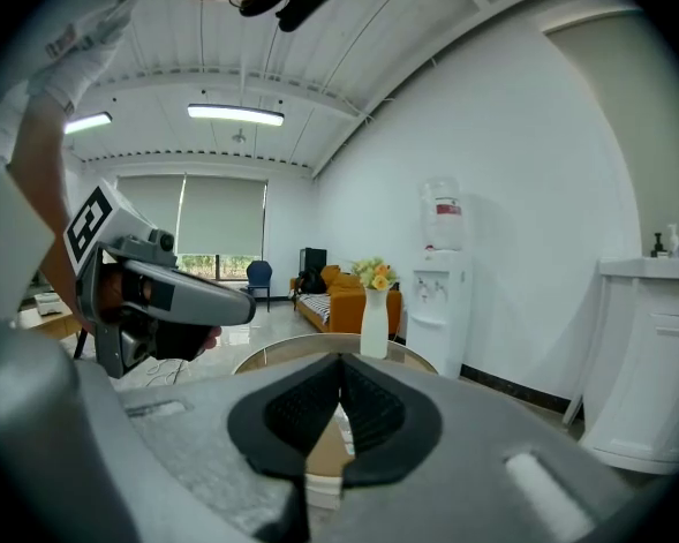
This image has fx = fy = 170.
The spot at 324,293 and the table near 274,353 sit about 1.76 m from each other.
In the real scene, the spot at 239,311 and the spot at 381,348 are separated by 0.53 m, point to point.
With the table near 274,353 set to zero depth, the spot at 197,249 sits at 2.28 m.
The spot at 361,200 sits 2.19 m from the camera.
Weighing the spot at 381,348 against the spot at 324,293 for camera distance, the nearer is the spot at 381,348.
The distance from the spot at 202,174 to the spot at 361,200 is 3.31 m.
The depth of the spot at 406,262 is 1.53 m.
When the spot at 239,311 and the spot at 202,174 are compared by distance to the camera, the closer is the spot at 239,311.
